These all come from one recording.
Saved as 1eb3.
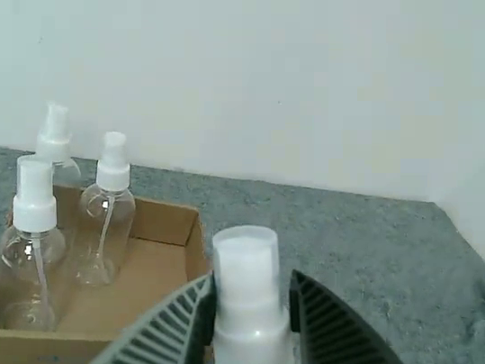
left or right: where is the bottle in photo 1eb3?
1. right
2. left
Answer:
2. left
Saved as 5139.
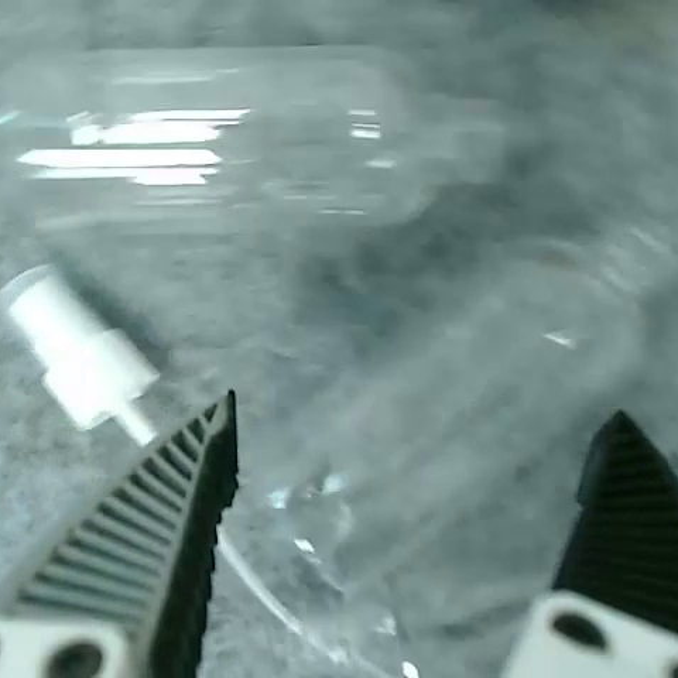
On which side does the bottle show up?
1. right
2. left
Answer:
2. left
